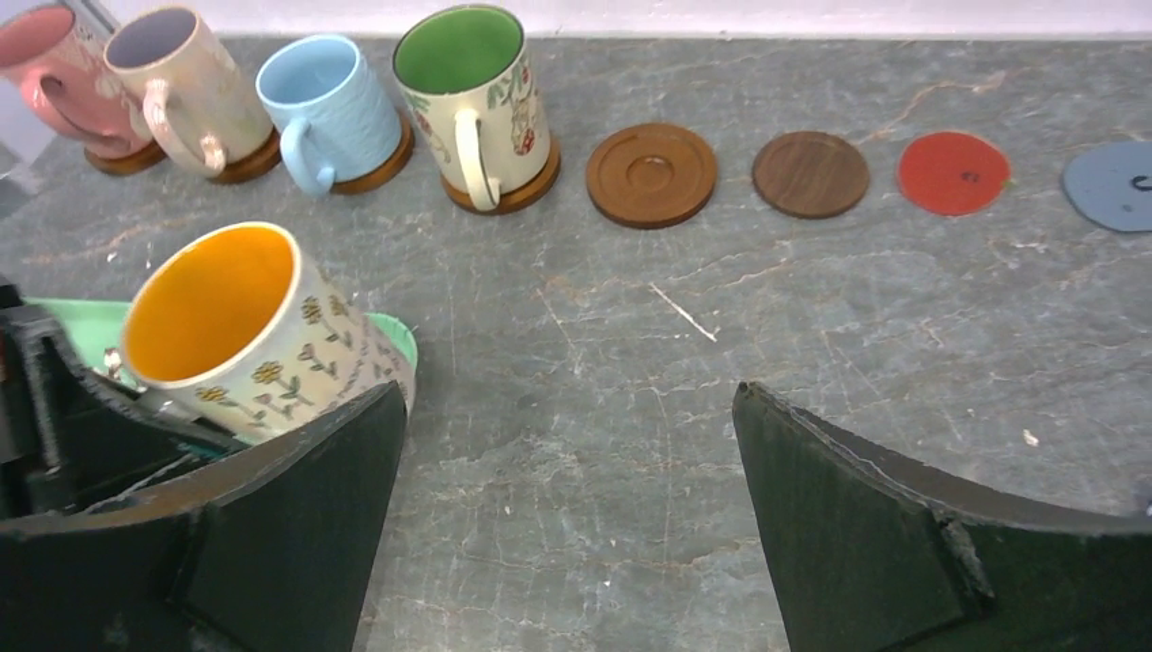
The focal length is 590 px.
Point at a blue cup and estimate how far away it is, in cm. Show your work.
Pixel: (329, 107)
Endpoints: (293, 42), (360, 177)
Apparent size = sqrt((360 - 293)^2 + (177 - 42)^2) = 151 px
Actual size: about 12.6 cm
Depth = focal length * actual size / apparent size = 590 * 12.6 / 151 = 49.2 cm
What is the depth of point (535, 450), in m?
0.405
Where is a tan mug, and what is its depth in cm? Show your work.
Pixel: (209, 122)
Endpoints: (146, 117), (232, 60)
Apparent size = sqrt((232 - 146)^2 + (117 - 60)^2) = 103 px
Actual size: about 9.3 cm
Depth = focal length * actual size / apparent size = 590 * 9.3 / 103 = 53.3 cm
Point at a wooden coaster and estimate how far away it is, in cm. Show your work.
Pixel: (810, 169)
Endpoints: (751, 175), (868, 175)
Apparent size = 868 - 751 = 117 px
Actual size: about 9.0 cm
Depth = focal length * actual size / apparent size = 590 * 9.0 / 117 = 45.4 cm
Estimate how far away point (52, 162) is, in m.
0.643
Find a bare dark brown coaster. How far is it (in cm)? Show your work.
Pixel: (650, 177)
Endpoints: (586, 176), (716, 176)
Apparent size = 716 - 586 = 130 px
Actual size: about 10.8 cm
Depth = focal length * actual size / apparent size = 590 * 10.8 / 130 = 49.0 cm
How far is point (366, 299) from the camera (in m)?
0.488
